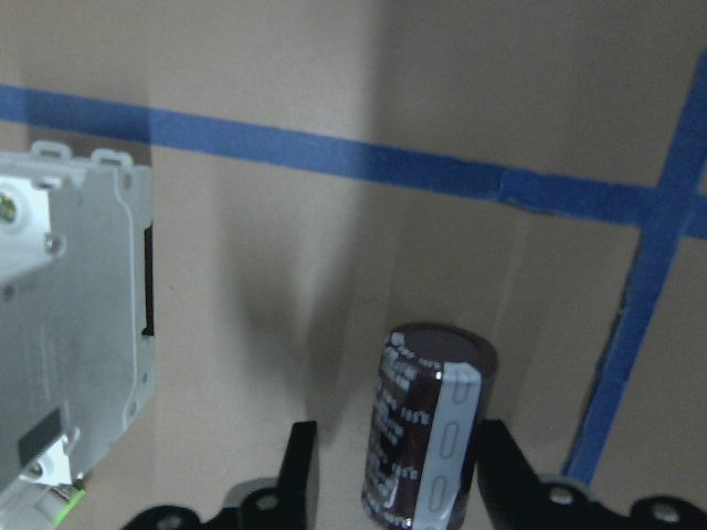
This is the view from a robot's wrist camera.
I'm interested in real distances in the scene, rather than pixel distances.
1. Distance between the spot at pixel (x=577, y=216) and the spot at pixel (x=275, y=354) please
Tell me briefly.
Best guess: 9.4 cm.
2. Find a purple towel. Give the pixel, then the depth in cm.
I can't see the purple towel here.
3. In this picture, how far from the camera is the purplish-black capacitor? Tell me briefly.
The depth is 12.5 cm.
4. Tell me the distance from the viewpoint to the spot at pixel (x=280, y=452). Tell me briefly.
Looks like 16.7 cm.
